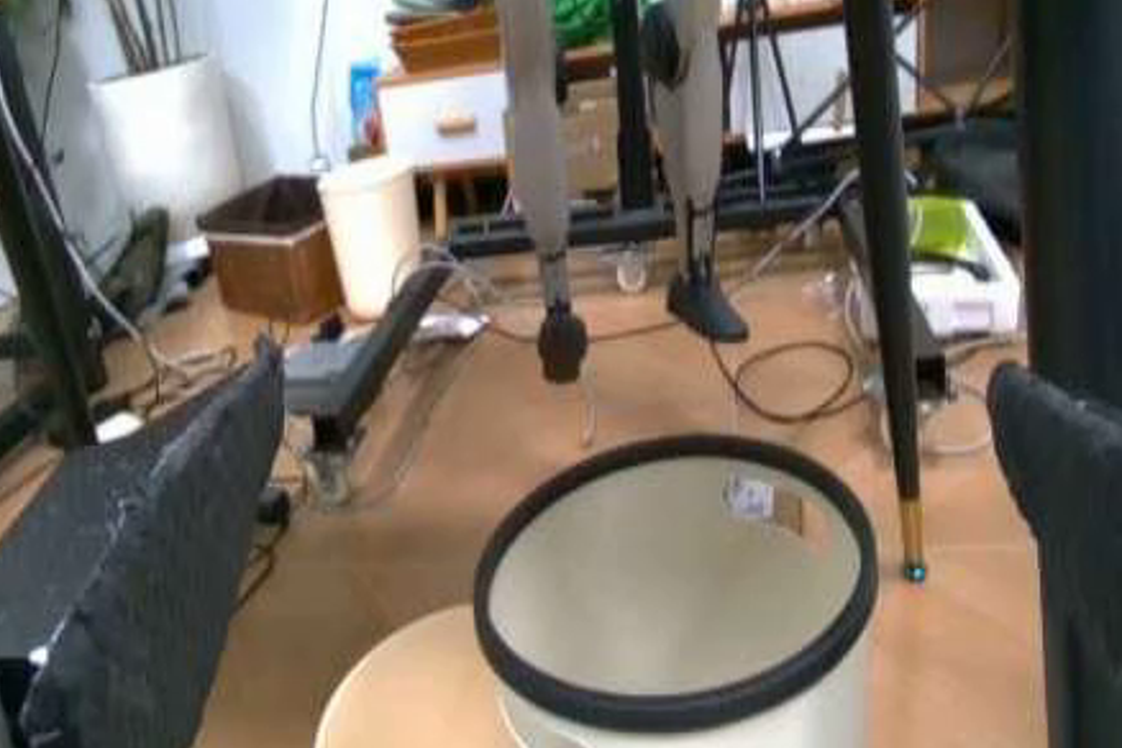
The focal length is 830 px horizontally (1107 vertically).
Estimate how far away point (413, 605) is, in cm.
121.2
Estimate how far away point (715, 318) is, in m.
1.29
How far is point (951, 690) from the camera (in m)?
0.93
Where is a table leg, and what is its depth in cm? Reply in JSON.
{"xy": [867, 29], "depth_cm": 83.9}
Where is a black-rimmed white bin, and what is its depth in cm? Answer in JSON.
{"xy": [677, 593], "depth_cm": 58.7}
